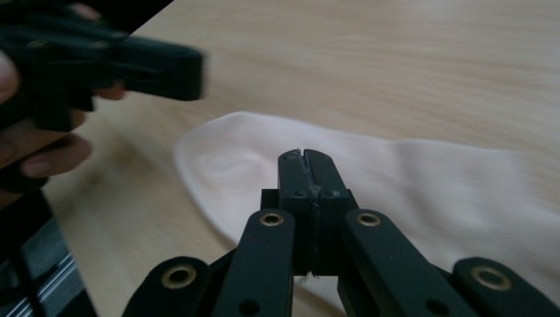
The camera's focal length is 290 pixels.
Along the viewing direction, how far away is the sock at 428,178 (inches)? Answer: about 5.7 inches
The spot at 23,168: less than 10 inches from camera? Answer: yes
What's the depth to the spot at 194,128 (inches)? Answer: about 9.0 inches
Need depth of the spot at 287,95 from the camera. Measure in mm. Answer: about 214 millimeters
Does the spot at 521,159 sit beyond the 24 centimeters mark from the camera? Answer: no
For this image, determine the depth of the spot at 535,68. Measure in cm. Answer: about 15.8 centimeters
